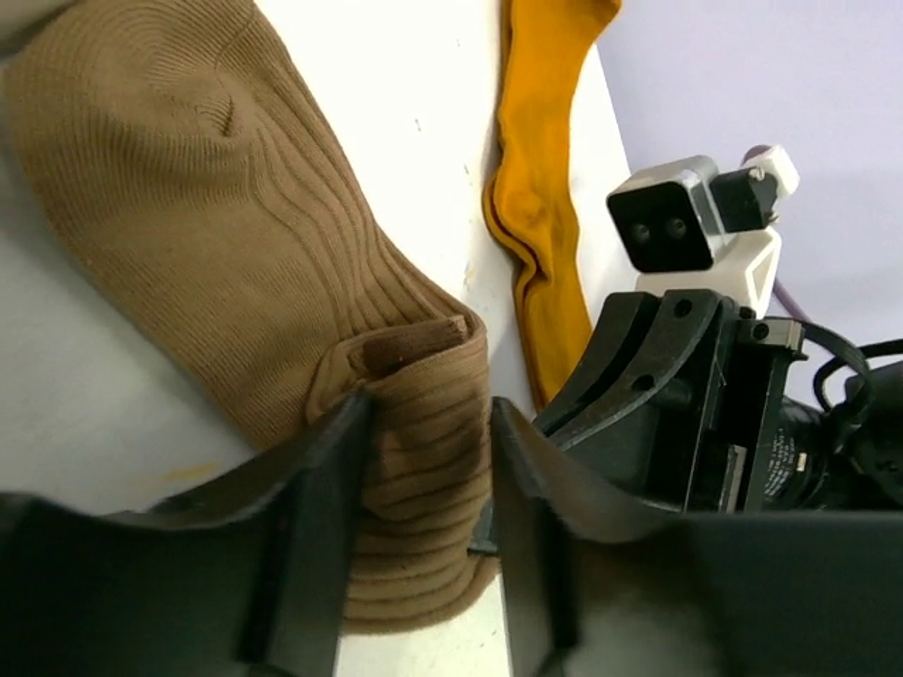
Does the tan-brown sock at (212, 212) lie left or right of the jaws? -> left
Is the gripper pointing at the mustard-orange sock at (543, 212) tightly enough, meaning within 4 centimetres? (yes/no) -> no
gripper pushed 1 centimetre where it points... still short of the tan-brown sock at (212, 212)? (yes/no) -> yes
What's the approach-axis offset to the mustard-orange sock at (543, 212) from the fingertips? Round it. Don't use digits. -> fifteen centimetres
